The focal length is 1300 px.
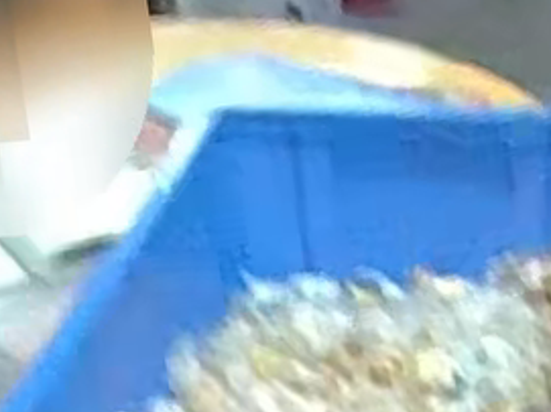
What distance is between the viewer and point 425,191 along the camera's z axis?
809mm

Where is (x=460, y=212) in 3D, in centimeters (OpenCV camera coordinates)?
(11.6, 0.4, 80.6)

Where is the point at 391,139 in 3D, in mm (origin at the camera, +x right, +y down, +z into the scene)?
(72, -41, 801)

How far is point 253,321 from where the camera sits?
772 millimetres

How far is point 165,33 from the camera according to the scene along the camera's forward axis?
4.030ft

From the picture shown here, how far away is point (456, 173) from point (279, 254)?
0.414 feet

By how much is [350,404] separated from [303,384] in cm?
3.2

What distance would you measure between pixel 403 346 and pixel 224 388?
0.371ft

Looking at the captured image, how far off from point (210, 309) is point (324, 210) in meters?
0.10

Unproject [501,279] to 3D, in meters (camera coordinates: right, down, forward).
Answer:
(0.141, 0.045, 0.800)

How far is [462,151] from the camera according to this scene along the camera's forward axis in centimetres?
79.3

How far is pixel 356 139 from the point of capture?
2.637 ft

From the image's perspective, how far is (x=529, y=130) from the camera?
77.1 cm

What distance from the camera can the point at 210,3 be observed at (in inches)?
100.80

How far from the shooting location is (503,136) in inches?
30.75

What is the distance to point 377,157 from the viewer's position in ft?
2.65

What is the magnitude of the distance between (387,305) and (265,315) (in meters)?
0.08
